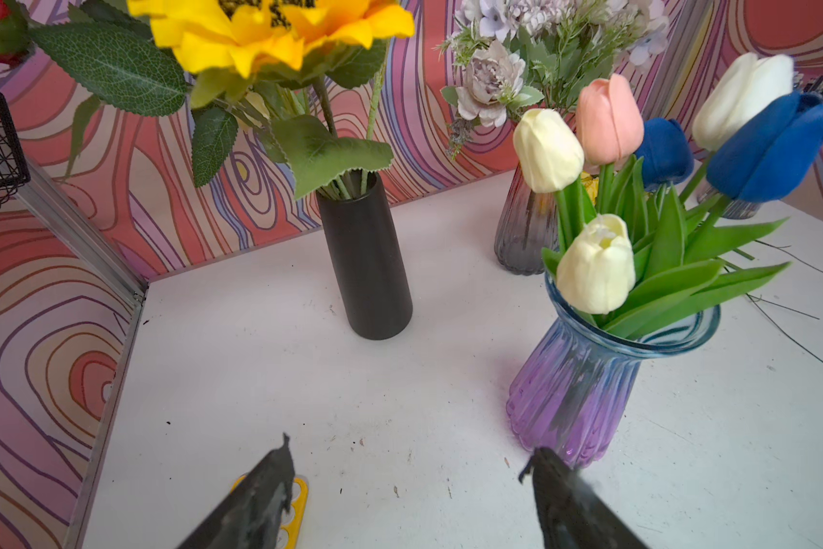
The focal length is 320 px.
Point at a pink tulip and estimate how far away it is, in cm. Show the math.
Pixel: (610, 123)
Opposite edges: (593, 81), (621, 158)
Span in the image = sqrt((621 - 593)^2 + (158 - 81)^2) = 82 px
True span ≈ 4.4 cm
Depth = focal length * true span / span in the image = 320 * 4.4 / 82 = 17.2 cm
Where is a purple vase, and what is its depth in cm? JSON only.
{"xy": [571, 385], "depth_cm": 25.9}
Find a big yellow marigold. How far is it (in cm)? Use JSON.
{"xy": [236, 35], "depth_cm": 9.3}
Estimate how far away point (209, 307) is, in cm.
54.1
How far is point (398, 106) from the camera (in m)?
0.600
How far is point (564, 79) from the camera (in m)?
0.373
